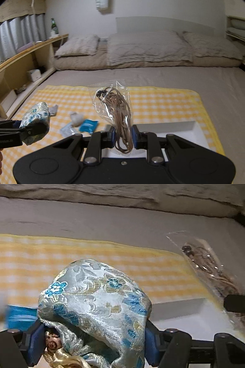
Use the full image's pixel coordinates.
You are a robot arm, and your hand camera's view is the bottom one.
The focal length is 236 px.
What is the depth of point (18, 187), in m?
0.78
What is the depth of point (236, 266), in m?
0.83
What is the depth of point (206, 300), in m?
0.51
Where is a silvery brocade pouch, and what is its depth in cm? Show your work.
Position in the image: (97, 313)
Opposite edges: (40, 320), (146, 324)
Size in pixels = sqrt((146 - 40)^2 + (324 - 320)^2) = 106 px
True size: about 5.9 cm
Depth = focal length * true size / size in pixels = 236 * 5.9 / 106 = 13.1 cm
